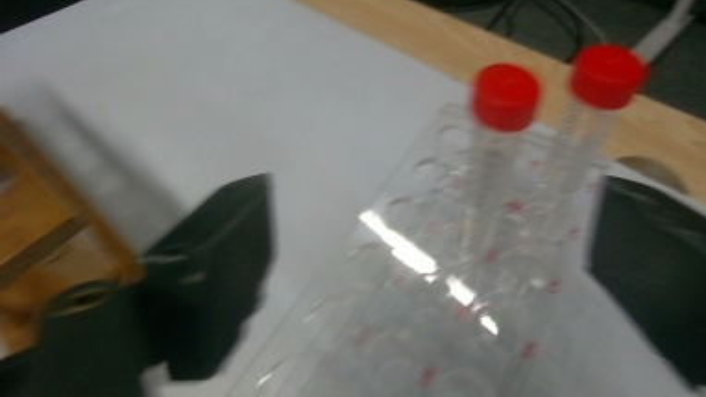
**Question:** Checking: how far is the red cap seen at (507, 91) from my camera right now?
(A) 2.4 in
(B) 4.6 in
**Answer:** B

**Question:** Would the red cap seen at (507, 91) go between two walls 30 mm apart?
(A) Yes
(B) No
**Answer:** A

